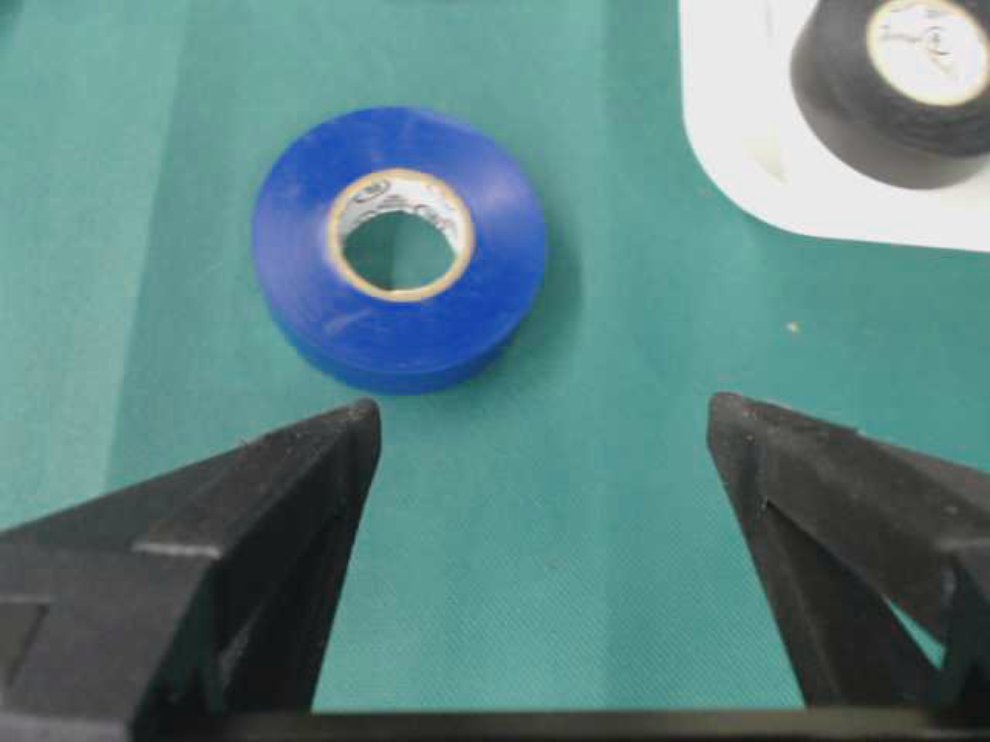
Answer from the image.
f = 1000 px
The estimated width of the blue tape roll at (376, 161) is 7.5 centimeters.
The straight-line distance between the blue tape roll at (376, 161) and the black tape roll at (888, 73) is 14.9 centimeters.
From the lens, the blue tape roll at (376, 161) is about 26.2 centimeters away.
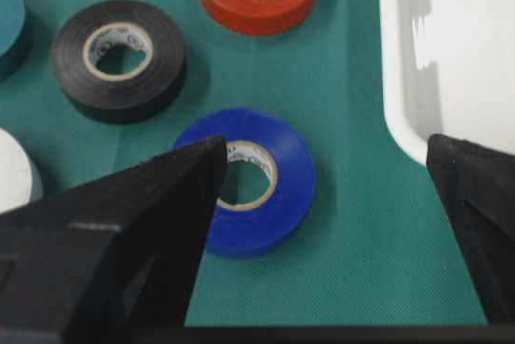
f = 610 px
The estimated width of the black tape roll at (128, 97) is 6.9 centimeters.
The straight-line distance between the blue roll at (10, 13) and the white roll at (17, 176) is 9.9 centimeters.
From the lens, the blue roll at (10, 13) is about 33.7 centimeters away.
